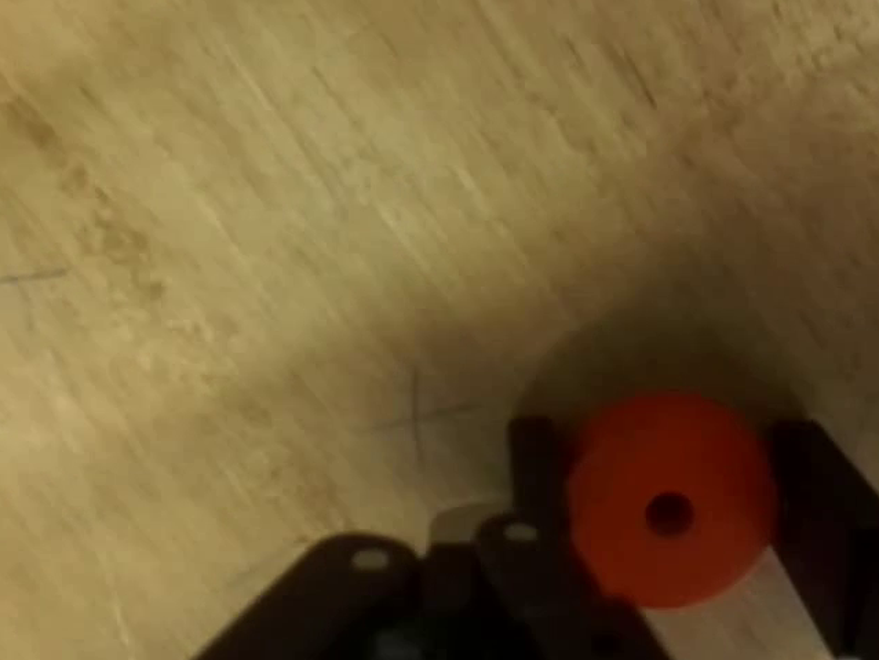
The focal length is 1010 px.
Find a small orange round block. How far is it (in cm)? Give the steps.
Pixel: (668, 576)
Opposite edges: (662, 393), (683, 607)
Apparent span = √((683 - 662)² + (607 - 393)²) = 215 px
True span ≈ 3.4 cm
Distance from the camera = focal length · true span / apparent span = 1010 · 3.4 / 215 = 16.0 cm
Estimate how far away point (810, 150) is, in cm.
15.5
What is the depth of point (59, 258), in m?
0.16
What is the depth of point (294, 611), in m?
0.11
